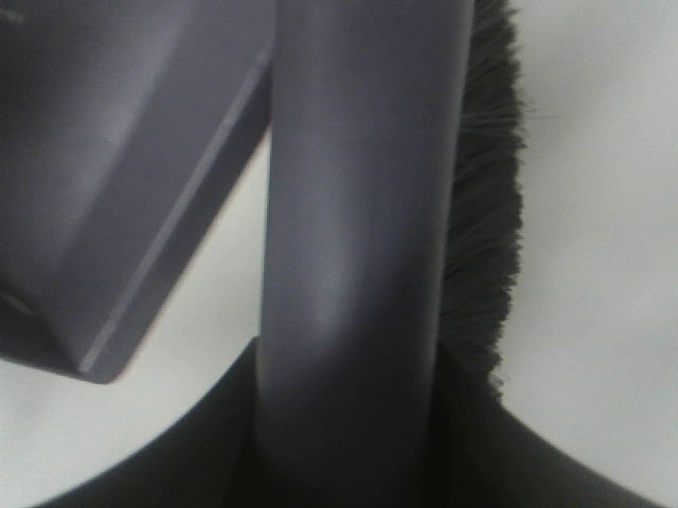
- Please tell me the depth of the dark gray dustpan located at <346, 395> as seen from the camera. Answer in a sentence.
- That's 87mm.
